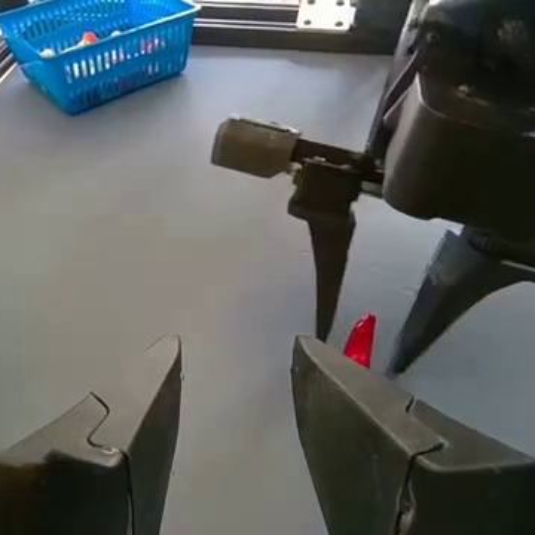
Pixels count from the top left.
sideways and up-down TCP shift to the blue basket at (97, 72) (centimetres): left by 9.3, up by 7.6
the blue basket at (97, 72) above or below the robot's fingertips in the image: above
